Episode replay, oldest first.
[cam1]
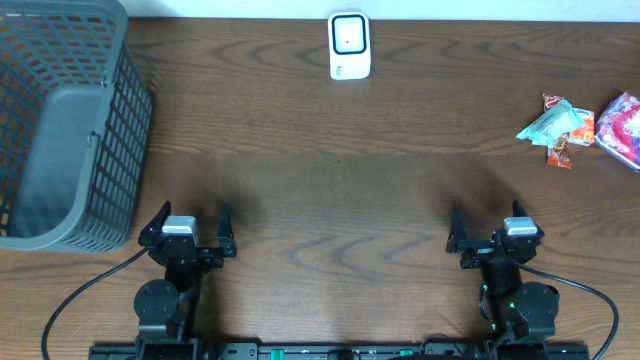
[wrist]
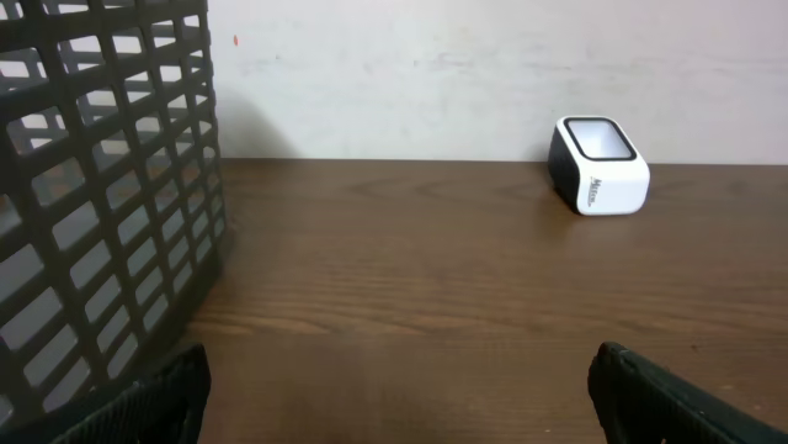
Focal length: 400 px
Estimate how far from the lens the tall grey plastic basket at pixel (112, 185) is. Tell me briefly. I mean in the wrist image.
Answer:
22.6cm from the camera.
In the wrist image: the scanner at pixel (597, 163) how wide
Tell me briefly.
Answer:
Just about 12.2cm.
